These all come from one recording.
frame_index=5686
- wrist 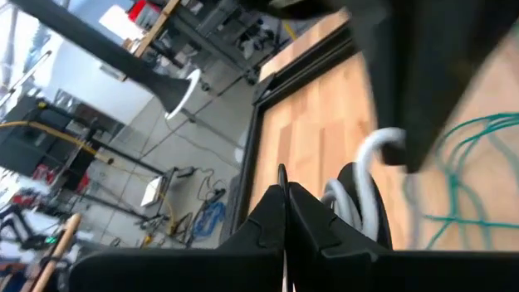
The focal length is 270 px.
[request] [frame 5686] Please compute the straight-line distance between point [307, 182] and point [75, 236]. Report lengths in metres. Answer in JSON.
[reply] {"estimate_m": 2.03}
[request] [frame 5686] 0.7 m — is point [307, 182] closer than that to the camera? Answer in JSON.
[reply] {"estimate": true}
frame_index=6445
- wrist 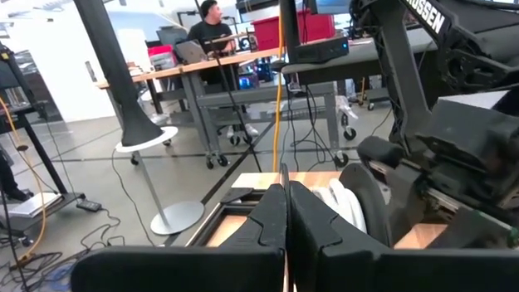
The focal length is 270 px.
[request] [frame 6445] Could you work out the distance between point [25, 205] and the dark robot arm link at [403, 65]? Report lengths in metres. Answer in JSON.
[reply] {"estimate_m": 2.90}
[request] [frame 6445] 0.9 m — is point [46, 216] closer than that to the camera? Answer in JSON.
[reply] {"estimate": false}
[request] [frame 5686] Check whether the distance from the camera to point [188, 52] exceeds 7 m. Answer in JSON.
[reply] {"estimate": false}
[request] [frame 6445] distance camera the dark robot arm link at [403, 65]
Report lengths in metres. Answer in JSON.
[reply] {"estimate_m": 0.38}
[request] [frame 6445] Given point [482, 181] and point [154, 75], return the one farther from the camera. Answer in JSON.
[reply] {"estimate": "point [154, 75]"}
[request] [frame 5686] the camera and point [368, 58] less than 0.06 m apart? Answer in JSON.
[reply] {"estimate": false}
